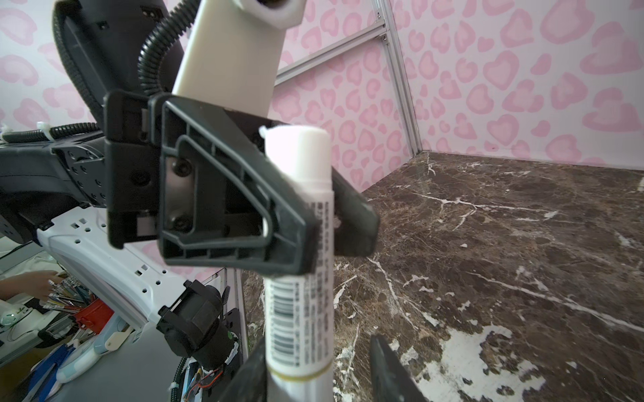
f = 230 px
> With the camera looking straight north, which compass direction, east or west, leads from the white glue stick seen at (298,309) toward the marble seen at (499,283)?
east
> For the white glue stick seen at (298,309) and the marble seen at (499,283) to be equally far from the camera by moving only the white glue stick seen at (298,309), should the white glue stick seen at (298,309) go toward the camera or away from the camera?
away from the camera
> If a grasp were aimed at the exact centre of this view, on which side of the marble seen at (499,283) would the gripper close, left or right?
left
